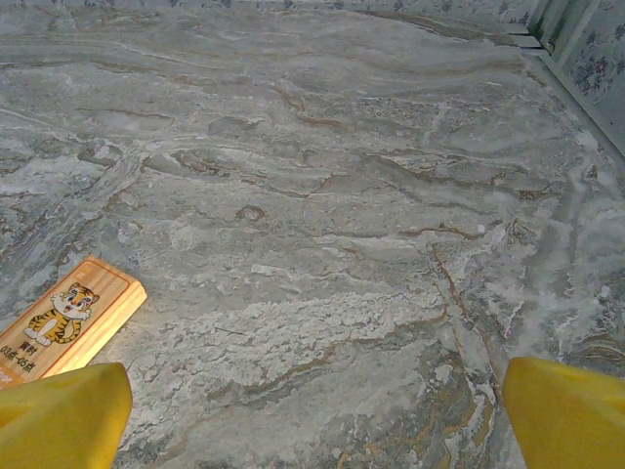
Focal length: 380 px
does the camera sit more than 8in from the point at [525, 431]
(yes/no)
No
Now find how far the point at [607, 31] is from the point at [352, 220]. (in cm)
35.3cm
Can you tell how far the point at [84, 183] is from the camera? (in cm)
21.3cm
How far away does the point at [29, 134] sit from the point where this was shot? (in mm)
236mm
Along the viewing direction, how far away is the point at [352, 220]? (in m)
0.205m
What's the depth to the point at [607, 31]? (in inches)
14.1in
